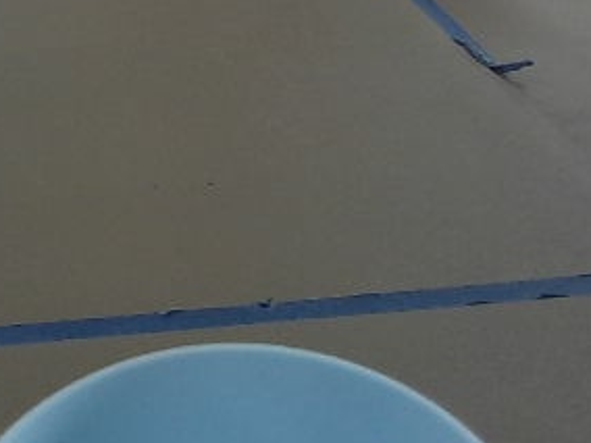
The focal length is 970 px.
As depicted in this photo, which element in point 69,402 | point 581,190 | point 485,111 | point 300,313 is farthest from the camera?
point 485,111

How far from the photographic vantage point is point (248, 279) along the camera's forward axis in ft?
1.053

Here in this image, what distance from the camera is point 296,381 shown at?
0.173 m

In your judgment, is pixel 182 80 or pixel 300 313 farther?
pixel 182 80

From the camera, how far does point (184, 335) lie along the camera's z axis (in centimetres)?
29.5

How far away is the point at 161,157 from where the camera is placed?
1.283 ft

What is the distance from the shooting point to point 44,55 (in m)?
0.483

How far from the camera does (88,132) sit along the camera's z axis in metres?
0.408

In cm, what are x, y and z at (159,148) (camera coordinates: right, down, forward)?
(-5.6, -3.0, 39.6)

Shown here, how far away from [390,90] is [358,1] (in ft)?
0.397

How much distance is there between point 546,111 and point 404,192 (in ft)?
0.321

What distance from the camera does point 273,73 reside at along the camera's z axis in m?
0.464

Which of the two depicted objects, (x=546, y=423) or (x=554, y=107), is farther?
(x=554, y=107)

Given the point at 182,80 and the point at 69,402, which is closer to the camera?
the point at 69,402

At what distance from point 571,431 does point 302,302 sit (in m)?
0.087

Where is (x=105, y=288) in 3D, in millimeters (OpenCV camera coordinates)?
(-62, 22, 314)

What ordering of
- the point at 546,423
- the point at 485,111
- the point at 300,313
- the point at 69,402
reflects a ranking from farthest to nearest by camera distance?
1. the point at 485,111
2. the point at 300,313
3. the point at 546,423
4. the point at 69,402

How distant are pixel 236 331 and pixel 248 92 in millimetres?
175

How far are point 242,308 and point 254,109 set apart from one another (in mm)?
146

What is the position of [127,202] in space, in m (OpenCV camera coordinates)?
(-0.063, -0.007, 0.360)

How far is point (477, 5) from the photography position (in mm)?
547

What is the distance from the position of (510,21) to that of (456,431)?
1.311 ft

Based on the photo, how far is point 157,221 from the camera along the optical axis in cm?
34.9
